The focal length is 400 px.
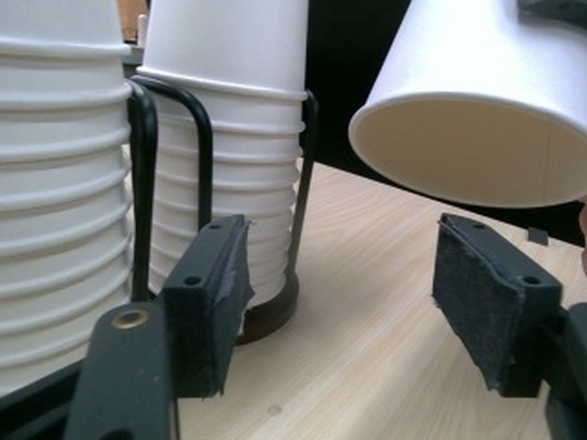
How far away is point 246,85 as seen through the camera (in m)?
0.179

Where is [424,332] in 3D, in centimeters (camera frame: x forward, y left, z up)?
(24.9, -8.3, -7.1)

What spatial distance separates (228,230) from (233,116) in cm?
9.3

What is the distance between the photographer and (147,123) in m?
0.150

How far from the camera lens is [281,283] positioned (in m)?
0.239

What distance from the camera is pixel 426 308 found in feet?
0.897

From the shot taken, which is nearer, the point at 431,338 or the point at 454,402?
the point at 454,402

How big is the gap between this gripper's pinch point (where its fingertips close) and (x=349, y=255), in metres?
0.224

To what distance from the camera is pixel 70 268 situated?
0.457 ft

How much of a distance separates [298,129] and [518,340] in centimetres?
15.9

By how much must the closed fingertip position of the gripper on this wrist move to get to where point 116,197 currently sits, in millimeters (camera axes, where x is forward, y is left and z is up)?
(38, 79, 16)

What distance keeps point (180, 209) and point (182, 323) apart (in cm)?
12.5

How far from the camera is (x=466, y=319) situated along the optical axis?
0.282 feet

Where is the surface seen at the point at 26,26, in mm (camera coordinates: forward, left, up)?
(109, 72, 52)

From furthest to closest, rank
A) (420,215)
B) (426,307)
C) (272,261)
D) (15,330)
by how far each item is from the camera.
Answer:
(420,215) → (426,307) → (272,261) → (15,330)

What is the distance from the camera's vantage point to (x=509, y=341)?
70 millimetres

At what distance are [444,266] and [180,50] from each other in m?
0.145

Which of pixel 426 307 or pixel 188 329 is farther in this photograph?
pixel 426 307

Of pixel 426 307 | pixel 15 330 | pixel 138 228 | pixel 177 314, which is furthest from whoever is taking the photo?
pixel 426 307

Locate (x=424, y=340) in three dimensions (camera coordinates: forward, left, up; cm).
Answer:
(24.2, -8.1, -7.4)

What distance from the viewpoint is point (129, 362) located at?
0.061m

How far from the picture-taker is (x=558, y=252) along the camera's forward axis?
0.398m

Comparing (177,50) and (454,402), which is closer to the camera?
(177,50)

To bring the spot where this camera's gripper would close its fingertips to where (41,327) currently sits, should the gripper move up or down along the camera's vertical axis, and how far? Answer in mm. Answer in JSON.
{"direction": "down", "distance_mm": 30}

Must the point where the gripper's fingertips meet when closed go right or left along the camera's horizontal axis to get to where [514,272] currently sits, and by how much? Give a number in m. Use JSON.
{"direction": "right", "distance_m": 0.028}

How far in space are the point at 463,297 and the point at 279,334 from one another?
0.522ft

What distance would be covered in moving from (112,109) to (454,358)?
8.51 inches
